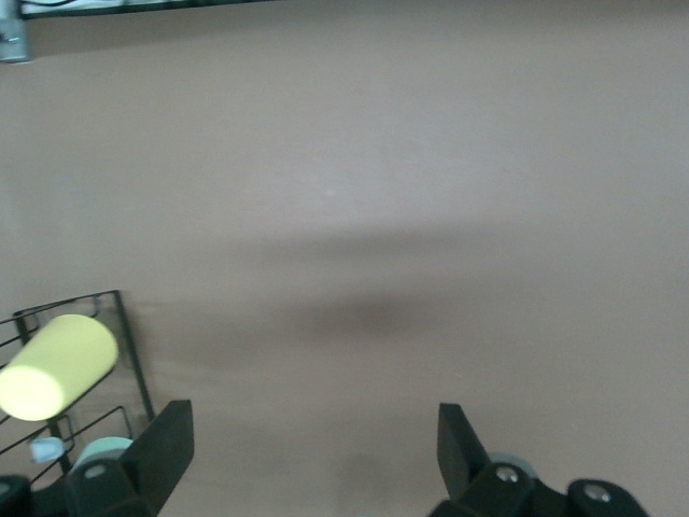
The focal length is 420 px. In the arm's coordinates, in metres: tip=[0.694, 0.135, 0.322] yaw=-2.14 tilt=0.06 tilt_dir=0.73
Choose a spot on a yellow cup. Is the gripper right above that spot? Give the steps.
Yellow cup: at (57, 367)
Spot straight below the gripper: (352, 284)
Offset right in the picture: about -0.255 m
Offset up in the picture: about -0.051 m
Picture right, in the arm's axes = (cos(yaw), sin(yaw)) = (cos(-2.14), sin(-2.14)) = (-0.539, -0.842)
Picture up, in the arm's axes = (-sin(yaw), cos(yaw)) = (0.842, -0.539)
Move = offset right * picture right + offset up * picture up = -0.255 * (-0.539, -0.842) + (-0.051) * (0.842, -0.539) = (0.095, 0.242) m
New position = tip + move = (0.694, 0.135) + (0.095, 0.242) = (0.789, 0.377) m
Distance to move = sqrt(0.095^2 + 0.242^2) = 0.260 m
Lined up (within 0.02 m)? 0.260 >= 0.02, so no
